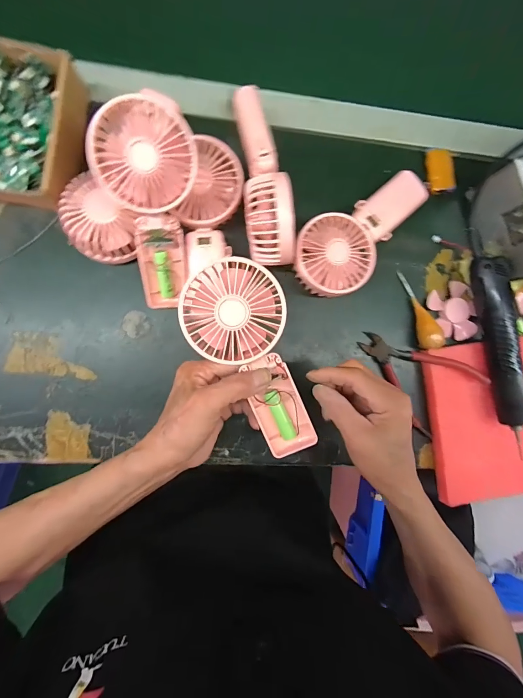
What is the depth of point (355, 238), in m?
0.35
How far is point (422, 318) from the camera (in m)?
0.40
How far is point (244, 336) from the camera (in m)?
0.28
